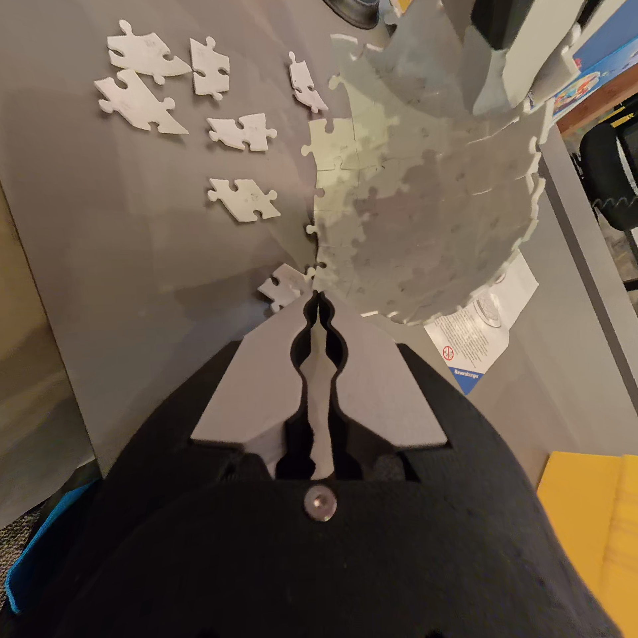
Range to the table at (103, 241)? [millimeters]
124 millimeters
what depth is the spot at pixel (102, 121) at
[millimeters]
134 millimeters
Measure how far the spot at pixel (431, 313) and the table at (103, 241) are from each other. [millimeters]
157 millimeters
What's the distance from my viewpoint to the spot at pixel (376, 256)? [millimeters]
159 millimeters
